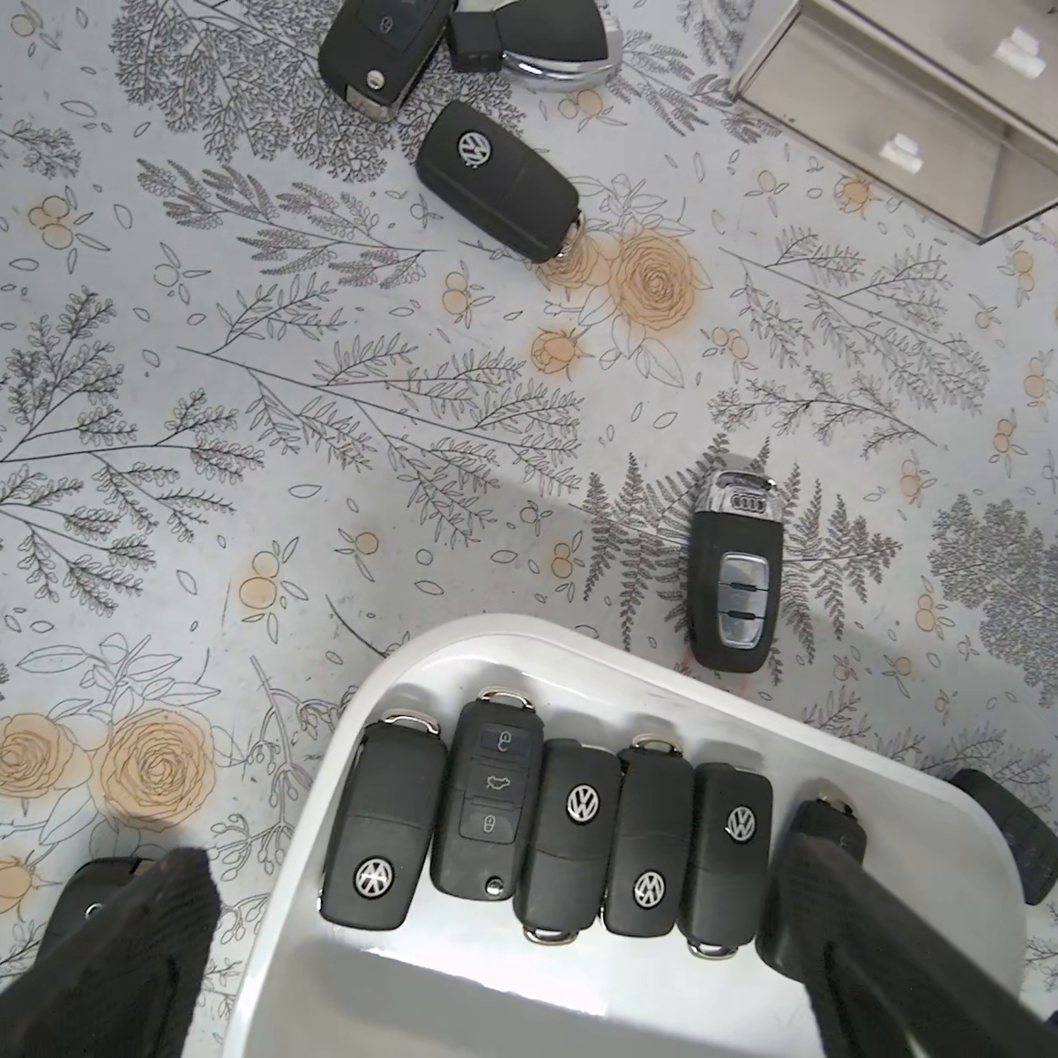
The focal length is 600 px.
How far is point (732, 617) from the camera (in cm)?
24.3
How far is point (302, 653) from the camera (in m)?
0.22
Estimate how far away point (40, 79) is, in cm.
21.2
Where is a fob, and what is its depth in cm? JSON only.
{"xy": [481, 839], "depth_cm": 21.0}
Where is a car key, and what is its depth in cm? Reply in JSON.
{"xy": [558, 897], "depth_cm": 21.6}
